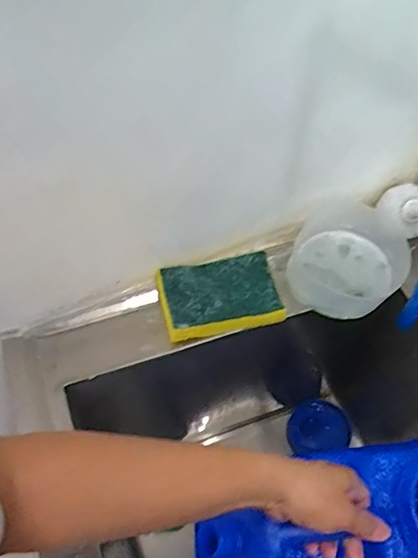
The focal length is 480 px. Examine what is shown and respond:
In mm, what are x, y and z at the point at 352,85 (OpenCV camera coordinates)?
(158, -209, 541)

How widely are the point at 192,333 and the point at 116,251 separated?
130 mm

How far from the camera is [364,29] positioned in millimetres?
495

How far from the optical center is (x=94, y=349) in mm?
592

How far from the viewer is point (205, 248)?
63.1 centimetres

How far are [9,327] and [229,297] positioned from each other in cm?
26.1

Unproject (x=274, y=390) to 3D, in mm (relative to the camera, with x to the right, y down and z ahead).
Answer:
(130, 222, 933)

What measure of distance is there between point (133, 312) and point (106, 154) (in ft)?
0.719

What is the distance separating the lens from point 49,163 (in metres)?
0.448

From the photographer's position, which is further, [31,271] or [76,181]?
[31,271]

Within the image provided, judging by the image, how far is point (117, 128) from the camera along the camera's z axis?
17.48 inches

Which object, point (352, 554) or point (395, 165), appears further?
point (395, 165)

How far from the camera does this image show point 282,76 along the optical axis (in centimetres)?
48.8

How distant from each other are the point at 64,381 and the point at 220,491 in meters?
0.269

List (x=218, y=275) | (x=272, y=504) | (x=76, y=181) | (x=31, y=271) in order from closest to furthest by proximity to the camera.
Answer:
(x=272, y=504)
(x=76, y=181)
(x=31, y=271)
(x=218, y=275)

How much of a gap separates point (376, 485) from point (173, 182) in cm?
38.3

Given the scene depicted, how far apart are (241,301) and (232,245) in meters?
0.092

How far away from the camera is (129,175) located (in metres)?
0.505

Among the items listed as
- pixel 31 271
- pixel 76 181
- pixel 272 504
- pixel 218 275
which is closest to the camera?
pixel 272 504

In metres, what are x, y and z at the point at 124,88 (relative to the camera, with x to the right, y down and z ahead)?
(-0.066, -0.148, 0.408)

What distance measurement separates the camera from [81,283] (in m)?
0.591

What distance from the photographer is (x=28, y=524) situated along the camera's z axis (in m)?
0.319
